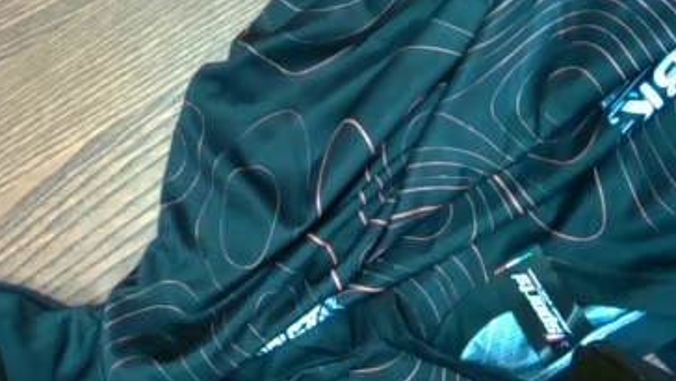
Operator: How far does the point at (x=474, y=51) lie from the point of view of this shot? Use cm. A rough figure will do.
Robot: 31
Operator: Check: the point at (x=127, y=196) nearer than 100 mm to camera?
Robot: No.
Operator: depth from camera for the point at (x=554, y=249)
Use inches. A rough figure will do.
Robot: 12
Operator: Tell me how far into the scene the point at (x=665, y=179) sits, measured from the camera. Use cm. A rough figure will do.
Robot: 30
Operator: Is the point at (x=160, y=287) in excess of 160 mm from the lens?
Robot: Yes.
